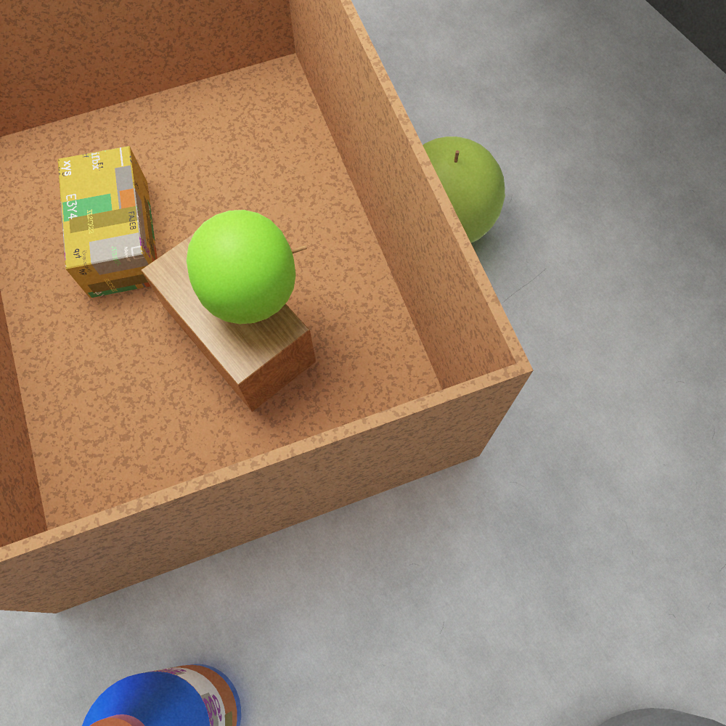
Based on this photo, what's the distance between point (6, 516) and point (54, 104), in mm?

351 millimeters.

I'd like the distance from the camera to the box located at (106, 221). Measure in mm.

498 millimeters.

Compute the depth of point (197, 371) in camera coordinates. Measure in mm.

505 millimeters.

Estimate the distance from the camera to point (54, 104). Measure in mm.

573 millimeters.

In this picture, how far from the camera is point (295, 456), in mm?

311 millimeters.

Range to point (6, 516), in mm?

412 millimeters.

How far from the camera would you say point (25, 717) is, in mm?

425 millimeters.

Camera-to-point (297, 250) range, in mm?

433 millimeters.

